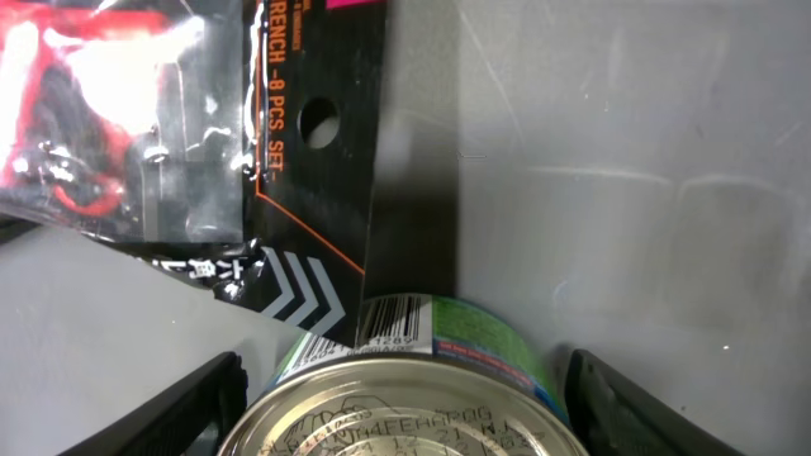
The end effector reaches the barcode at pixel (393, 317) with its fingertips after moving 0.1 inches left, 0.7 inches up and 0.0 inches back.
